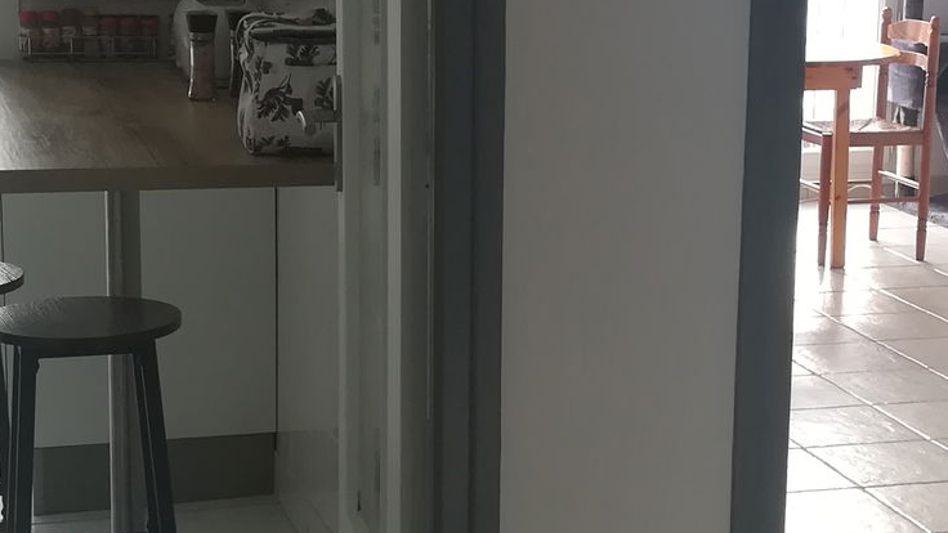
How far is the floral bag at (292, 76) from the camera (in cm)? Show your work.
Opposite edges: (285, 15), (285, 156)
True size: about 24.7 cm
Size in the image = 156 - 15 = 141 px
Focal length: about 2060 px
Depth = focal length * true size / size in the image = 2060 * 24.7 / 141 = 360.9 cm
